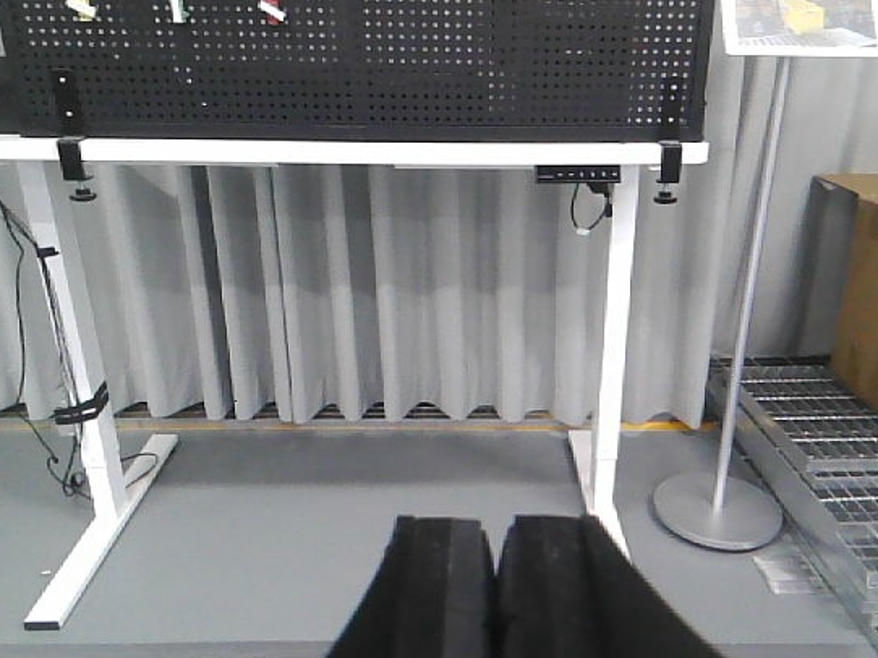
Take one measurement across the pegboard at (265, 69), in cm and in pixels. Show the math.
True span ≈ 99.2 cm
Edges: (13, 69), (705, 69)
Span in the image = 705 - 13 = 692 px
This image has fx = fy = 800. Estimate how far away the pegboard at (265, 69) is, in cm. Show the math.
Depth = focal length × true span / span in the image = 800 × 99.2 / 692 = 114.7 cm
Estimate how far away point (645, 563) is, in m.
1.644
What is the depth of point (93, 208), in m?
1.915
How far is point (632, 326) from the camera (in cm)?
205.3
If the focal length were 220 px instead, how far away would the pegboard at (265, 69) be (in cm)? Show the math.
Depth = focal length × true span / span in the image = 220 × 99.2 / 692 = 31.5 cm
